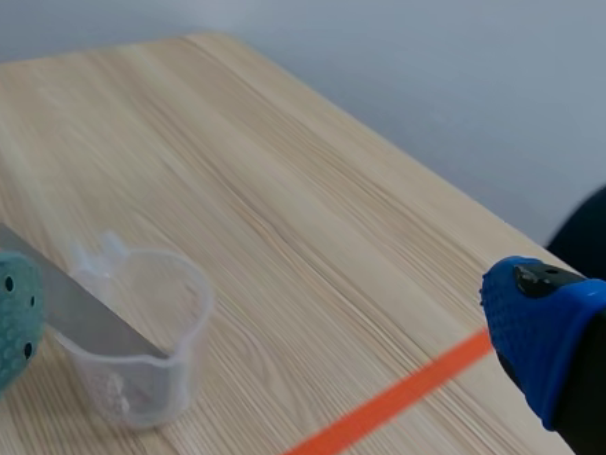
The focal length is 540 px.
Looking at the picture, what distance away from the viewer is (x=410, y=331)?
1.415ft

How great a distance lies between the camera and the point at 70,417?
346 mm

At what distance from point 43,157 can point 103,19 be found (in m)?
0.373

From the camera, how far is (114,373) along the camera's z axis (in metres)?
0.289

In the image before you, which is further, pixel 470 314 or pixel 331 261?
pixel 331 261

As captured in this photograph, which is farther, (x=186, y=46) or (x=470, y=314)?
(x=186, y=46)

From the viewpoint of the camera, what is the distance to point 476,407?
380 mm

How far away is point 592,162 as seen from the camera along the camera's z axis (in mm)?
1030

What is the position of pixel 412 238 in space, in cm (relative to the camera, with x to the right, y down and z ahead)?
(10.7, 1.1, 52.5)

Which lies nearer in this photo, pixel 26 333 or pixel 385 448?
pixel 26 333

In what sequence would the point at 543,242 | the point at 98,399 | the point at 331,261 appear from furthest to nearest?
the point at 543,242, the point at 331,261, the point at 98,399

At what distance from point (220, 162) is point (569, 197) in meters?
0.795

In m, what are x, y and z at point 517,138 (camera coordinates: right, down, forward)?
(0.397, -0.165, 0.998)

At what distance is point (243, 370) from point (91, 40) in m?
0.688

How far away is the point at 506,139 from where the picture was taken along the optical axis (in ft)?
3.282

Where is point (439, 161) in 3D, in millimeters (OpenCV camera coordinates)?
(260, -125, 1031)

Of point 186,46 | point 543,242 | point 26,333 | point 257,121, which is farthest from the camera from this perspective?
point 543,242

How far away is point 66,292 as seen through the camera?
0.325 metres

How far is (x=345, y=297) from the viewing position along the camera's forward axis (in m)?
0.455

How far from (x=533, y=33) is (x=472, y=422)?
0.727m

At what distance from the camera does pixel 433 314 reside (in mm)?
449

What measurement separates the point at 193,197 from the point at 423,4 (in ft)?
1.763

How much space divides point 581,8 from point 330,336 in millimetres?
739
